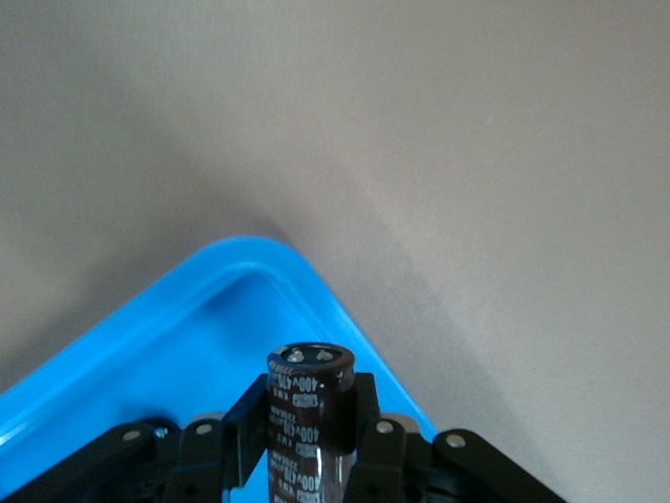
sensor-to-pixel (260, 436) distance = 133 millimetres.
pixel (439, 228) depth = 220 millimetres.
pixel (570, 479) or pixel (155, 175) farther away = Pixel (570, 479).
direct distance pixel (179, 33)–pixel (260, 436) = 176 millimetres.
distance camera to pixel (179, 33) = 184 millimetres.
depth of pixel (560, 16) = 203 millimetres.
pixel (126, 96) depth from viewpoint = 188 millimetres.
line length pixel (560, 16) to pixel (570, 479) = 285 millimetres.
